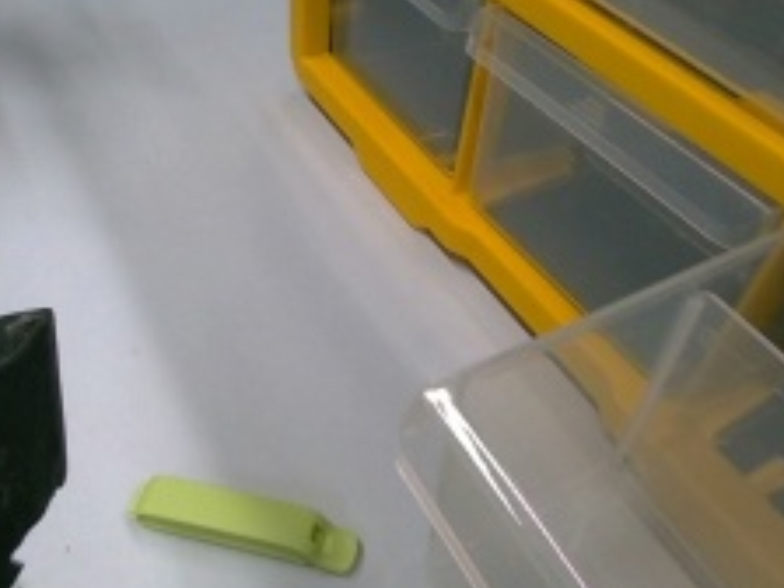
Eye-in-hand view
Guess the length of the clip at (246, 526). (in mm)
The estimate for the length of the clip at (246, 526) is 68 millimeters.
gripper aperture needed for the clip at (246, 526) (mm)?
The clip at (246, 526) is approximately 15 millimeters in width.
